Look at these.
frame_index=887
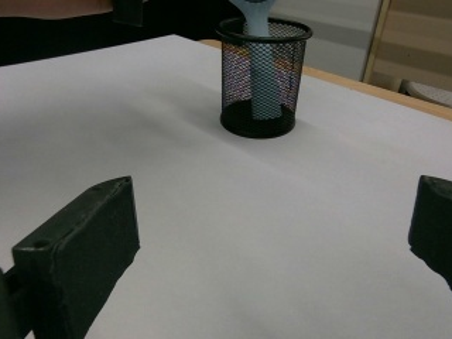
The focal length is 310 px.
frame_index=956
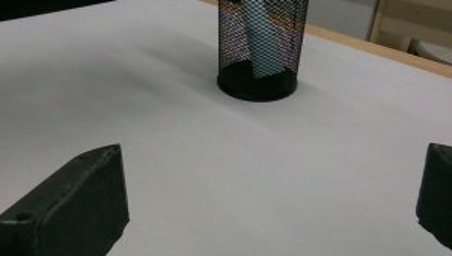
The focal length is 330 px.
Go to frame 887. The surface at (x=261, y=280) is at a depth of 18 centimeters.
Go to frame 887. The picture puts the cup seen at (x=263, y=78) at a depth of 27 centimeters.
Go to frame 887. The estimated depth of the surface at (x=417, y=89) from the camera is 168 centimeters.
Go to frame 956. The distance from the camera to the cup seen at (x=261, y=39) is 28 centimeters.
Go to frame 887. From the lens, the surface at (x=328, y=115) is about 35 centimeters away.
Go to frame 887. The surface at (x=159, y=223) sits 22 centimeters from the camera.
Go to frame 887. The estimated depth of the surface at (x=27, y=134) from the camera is 31 centimeters.
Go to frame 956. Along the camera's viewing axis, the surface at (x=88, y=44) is 42 centimeters out.
